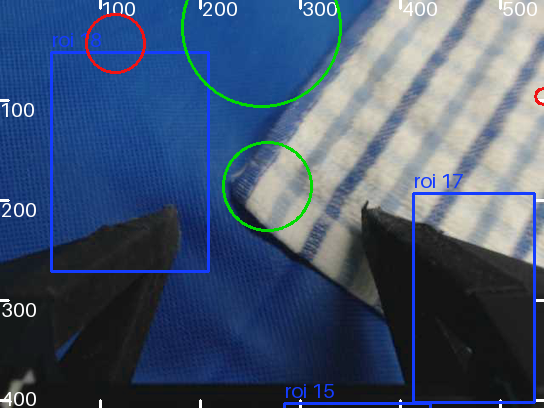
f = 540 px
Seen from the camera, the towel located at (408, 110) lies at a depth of 17.0 centimetres.
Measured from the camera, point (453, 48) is 17.7 centimetres away.
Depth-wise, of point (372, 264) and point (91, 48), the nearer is point (372, 264).
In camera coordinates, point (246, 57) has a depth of 17.3 centimetres.
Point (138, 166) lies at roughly 16.3 centimetres from the camera.
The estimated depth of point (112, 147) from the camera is 16.5 centimetres.
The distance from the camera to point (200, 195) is 16.3 centimetres.
